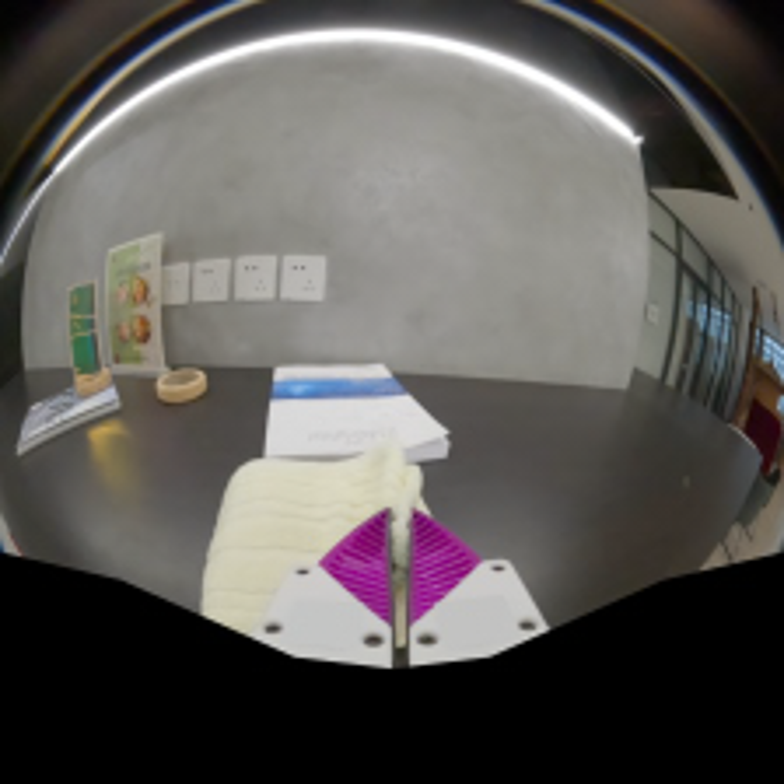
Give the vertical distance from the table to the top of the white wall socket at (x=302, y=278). 230 millimetres.
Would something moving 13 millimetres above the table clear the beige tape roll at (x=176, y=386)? No.
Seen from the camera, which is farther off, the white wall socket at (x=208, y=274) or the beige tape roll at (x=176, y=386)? The white wall socket.
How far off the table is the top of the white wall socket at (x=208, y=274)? 226 millimetres.
